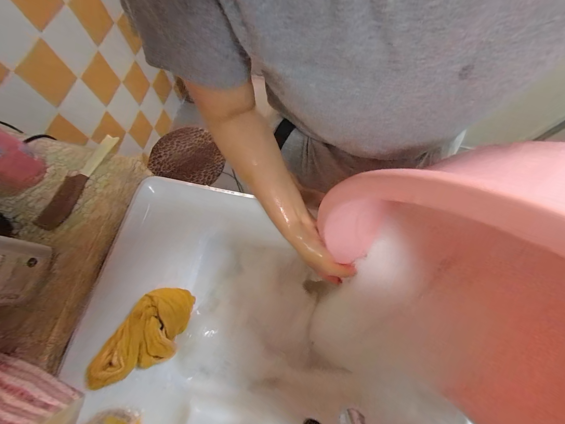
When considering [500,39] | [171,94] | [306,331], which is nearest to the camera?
[500,39]

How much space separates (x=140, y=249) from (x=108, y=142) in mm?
221

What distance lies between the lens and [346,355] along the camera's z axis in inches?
19.57

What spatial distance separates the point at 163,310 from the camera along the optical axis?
0.369 metres

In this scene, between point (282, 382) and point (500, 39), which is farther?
point (282, 382)

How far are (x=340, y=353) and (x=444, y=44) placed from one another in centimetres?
52.8

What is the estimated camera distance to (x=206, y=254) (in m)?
0.483

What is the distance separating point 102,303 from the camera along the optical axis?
417mm

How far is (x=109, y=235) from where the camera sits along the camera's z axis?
431 mm

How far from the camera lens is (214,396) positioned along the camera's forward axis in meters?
0.411

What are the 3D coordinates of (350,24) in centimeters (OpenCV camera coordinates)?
(4.8, -13.3, 17.1)

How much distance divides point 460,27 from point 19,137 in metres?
0.740

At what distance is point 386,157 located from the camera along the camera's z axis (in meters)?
0.332

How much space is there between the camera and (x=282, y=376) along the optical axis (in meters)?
0.472

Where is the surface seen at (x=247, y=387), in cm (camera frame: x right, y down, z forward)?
(-6.5, 32.3, 44.1)

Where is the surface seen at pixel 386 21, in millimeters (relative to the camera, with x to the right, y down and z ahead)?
(73, -133, 168)

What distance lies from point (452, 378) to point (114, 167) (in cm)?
68.7

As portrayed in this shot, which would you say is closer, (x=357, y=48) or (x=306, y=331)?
(x=357, y=48)

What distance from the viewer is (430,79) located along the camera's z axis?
8.04 inches

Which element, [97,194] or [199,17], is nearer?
[199,17]

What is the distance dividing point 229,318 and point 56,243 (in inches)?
12.63

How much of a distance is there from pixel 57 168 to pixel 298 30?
0.513 metres

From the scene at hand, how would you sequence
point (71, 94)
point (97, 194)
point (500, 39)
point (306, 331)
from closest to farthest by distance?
point (500, 39)
point (97, 194)
point (306, 331)
point (71, 94)
